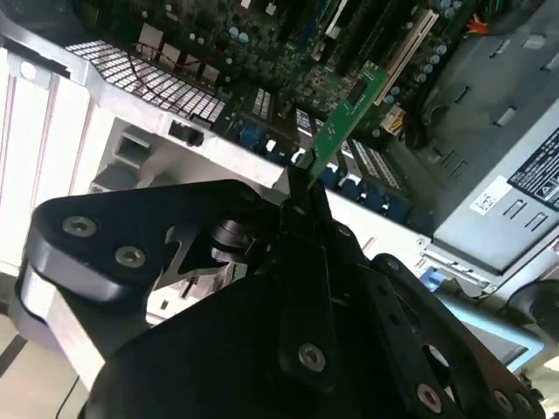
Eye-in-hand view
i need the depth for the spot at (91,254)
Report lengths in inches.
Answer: 2.8 inches
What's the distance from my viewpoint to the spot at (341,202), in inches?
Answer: 8.6 inches
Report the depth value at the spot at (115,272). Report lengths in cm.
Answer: 6.9 centimetres
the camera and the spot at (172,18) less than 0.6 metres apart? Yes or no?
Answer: yes
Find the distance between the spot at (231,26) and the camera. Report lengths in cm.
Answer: 30.3 centimetres
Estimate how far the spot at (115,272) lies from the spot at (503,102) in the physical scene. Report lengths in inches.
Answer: 10.1 inches
